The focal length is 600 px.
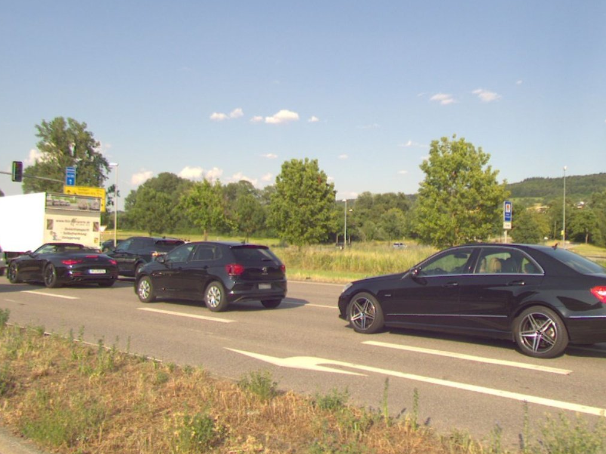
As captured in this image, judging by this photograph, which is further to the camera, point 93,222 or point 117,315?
point 93,222

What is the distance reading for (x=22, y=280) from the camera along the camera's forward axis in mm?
19333

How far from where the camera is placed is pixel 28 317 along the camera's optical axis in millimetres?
11116

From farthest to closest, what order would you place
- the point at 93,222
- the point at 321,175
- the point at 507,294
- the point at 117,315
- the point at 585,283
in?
the point at 321,175 → the point at 93,222 → the point at 117,315 → the point at 507,294 → the point at 585,283

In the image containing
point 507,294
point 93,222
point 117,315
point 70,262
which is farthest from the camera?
point 93,222

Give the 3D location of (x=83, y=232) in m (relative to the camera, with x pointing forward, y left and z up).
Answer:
(27.53, 9.78, -0.24)

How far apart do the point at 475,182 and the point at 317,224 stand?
49.6ft

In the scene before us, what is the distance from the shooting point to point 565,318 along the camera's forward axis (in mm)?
7251

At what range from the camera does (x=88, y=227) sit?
27.6 meters

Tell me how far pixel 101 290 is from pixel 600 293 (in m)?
14.7

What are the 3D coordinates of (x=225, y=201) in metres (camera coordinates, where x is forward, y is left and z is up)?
(71.19, 8.98, 2.87)

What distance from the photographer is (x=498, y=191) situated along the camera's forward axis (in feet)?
117

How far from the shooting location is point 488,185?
3638 centimetres

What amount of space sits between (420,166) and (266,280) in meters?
27.7

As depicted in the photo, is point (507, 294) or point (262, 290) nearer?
point (507, 294)

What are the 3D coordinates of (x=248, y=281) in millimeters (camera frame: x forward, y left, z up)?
(12051, 1088, -1061)

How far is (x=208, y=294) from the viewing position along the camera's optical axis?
12.3 metres

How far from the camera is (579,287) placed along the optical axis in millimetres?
7086

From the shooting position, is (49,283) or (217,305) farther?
(49,283)

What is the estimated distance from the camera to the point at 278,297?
499 inches

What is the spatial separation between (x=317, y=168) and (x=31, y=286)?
105ft

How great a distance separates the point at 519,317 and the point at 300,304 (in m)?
7.83

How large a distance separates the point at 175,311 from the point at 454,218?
28.7 m
